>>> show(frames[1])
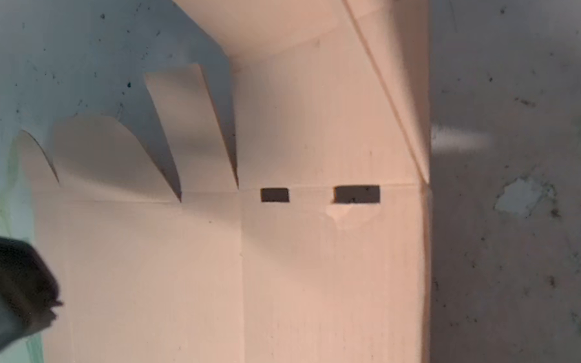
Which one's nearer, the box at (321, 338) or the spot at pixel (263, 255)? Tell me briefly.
The closer one is the box at (321, 338).
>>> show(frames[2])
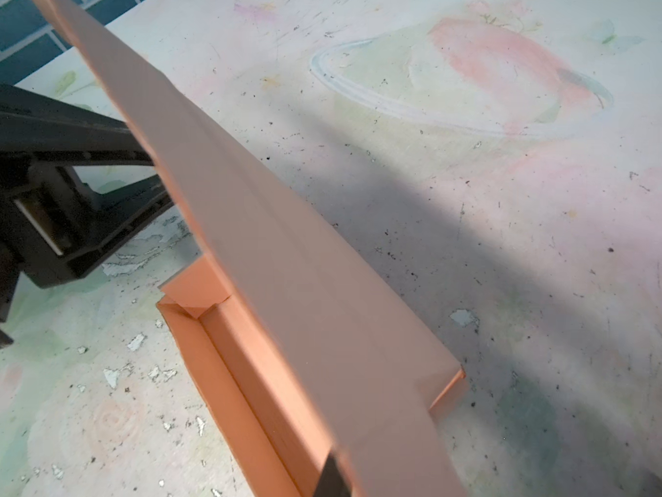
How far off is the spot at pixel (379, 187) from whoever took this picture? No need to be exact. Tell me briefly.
Looks like 26 centimetres.
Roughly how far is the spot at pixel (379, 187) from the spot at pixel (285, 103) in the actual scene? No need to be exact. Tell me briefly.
I get 14 centimetres.
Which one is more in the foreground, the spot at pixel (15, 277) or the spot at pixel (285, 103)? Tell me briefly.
It looks like the spot at pixel (15, 277) is nearer.
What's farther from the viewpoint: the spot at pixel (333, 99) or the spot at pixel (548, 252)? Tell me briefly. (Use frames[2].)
The spot at pixel (333, 99) is more distant.
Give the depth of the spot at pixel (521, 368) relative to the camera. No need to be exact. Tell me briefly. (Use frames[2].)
Around 18 centimetres.
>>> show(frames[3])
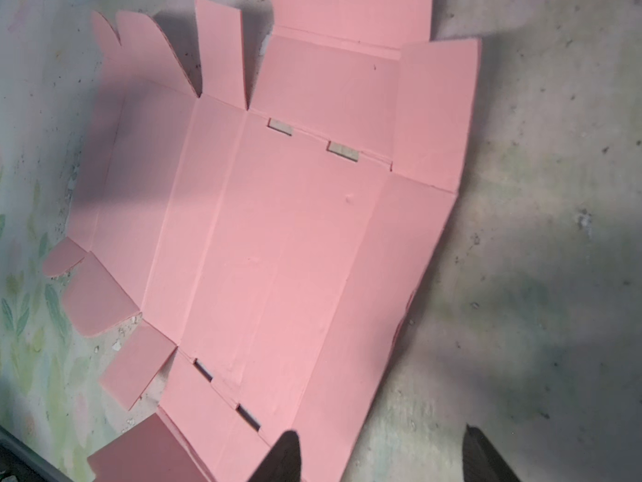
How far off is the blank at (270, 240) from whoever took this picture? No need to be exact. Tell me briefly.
The depth is 18 centimetres.
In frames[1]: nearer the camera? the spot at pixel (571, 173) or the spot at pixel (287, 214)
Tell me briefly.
The spot at pixel (571, 173) is closer.
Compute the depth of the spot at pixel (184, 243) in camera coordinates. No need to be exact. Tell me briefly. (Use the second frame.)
It's about 28 centimetres away.
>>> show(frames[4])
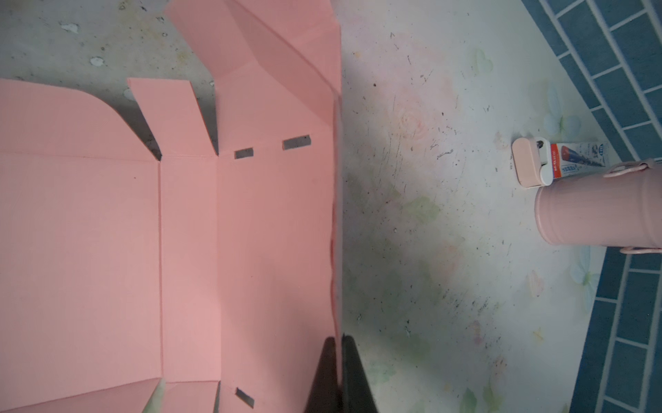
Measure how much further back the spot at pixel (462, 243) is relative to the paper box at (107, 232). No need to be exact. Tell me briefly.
That's about 14 centimetres.
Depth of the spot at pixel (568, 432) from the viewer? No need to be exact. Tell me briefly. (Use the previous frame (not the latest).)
Estimated at 9 centimetres.
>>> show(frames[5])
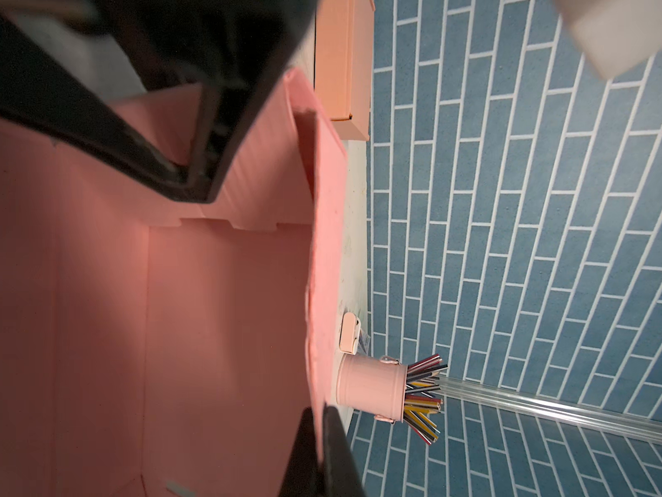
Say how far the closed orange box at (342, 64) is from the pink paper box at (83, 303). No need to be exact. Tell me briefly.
Just about 31 centimetres.
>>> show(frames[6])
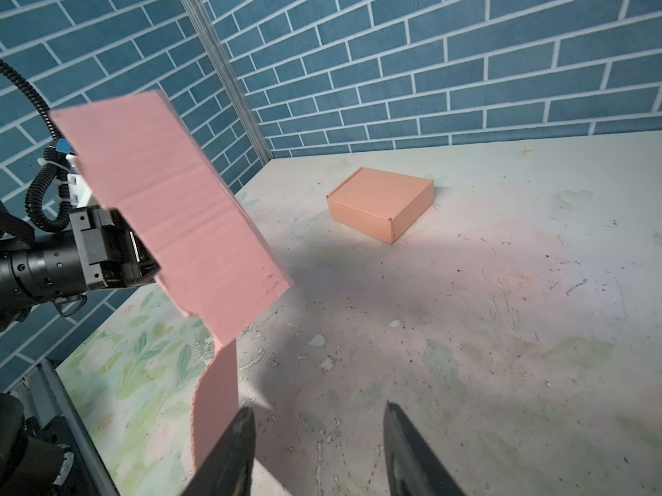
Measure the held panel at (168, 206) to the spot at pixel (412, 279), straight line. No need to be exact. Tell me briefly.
Approximately 33 centimetres.
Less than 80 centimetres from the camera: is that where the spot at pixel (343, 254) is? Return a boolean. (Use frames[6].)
True
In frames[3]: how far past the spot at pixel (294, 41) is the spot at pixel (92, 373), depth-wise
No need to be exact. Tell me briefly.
Around 12 centimetres, I think.
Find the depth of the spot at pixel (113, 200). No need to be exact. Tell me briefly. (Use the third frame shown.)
The depth is 29 centimetres.
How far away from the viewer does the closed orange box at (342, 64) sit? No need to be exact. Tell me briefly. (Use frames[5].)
Depth: 31 centimetres.
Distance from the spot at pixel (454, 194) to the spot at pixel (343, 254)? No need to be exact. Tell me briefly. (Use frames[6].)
I get 21 centimetres.
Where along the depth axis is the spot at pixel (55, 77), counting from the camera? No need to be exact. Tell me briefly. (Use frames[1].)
About 31 centimetres from the camera.
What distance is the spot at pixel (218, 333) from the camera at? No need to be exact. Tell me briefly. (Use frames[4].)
Maybe 17 centimetres.
